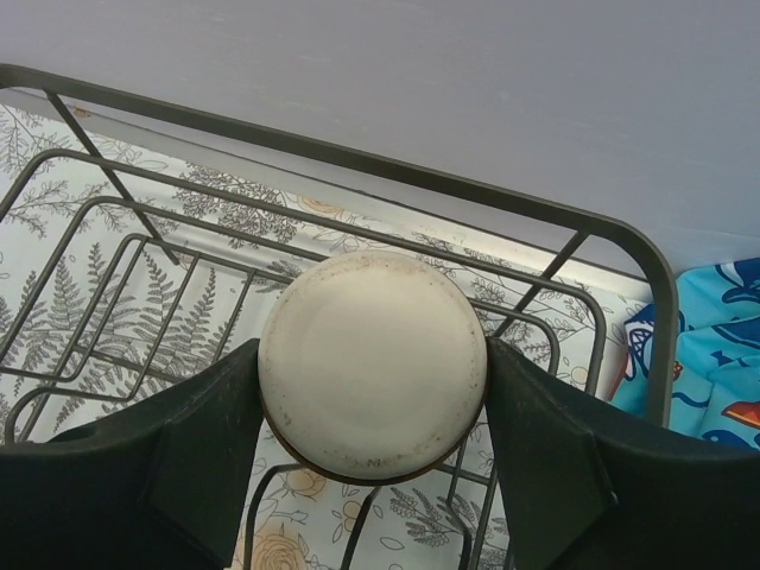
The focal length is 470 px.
Question: What is the position of the round cup expressed in the camera frame? Axes: x right, y down, z forward. Answer in centimeters.
Answer: (-0.2, 1.9, 11.6)

